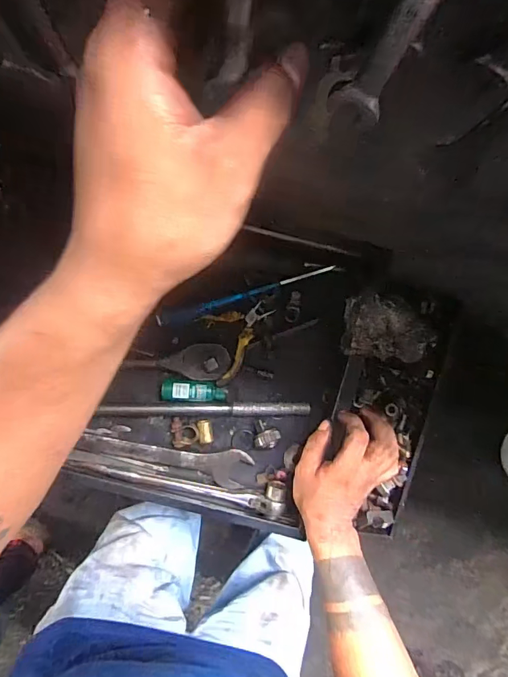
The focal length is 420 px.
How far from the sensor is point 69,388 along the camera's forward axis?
0.197m

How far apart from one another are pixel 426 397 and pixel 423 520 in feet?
2.970

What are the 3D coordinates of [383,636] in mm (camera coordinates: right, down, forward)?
(122, 280, 397)

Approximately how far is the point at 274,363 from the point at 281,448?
107 mm

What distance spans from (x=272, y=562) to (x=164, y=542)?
0.227 meters

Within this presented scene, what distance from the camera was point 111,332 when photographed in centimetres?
18.2

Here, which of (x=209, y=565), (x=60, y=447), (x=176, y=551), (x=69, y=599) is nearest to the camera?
(x=60, y=447)

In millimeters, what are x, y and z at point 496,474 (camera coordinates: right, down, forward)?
(708, 398, 1236)

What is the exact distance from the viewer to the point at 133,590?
67.1 centimetres

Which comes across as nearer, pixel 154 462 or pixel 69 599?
pixel 154 462

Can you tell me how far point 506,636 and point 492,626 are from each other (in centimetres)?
5.2

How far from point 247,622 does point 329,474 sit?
1.267 feet

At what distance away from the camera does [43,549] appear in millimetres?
1096

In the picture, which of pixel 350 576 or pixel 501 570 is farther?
pixel 501 570

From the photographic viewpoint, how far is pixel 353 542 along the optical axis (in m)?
0.447

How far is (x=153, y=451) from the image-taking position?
49.4 cm

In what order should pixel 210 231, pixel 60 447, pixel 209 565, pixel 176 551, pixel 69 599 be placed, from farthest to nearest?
pixel 209 565, pixel 176 551, pixel 69 599, pixel 60 447, pixel 210 231

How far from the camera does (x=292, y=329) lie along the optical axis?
1.658 feet

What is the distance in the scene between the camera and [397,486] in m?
0.511

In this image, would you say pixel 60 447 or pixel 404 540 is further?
pixel 404 540

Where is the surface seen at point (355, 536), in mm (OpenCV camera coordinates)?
(109, 213, 454)

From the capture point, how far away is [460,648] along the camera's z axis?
4.077ft

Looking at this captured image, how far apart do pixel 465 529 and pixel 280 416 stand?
105.9 cm
